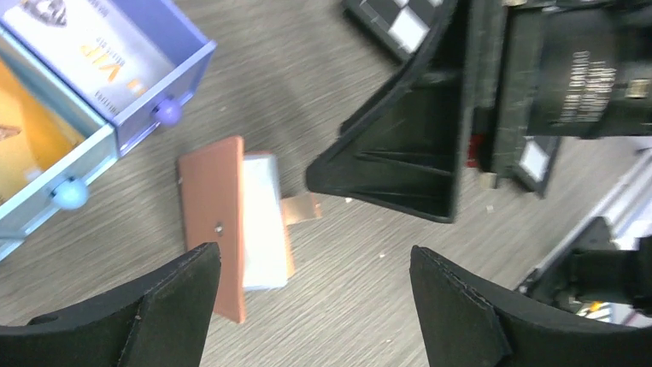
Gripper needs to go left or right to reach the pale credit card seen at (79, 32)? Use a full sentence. With the gripper as reference, the pale credit card seen at (79, 32) sits to the left.
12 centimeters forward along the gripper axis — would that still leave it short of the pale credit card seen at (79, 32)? Yep.
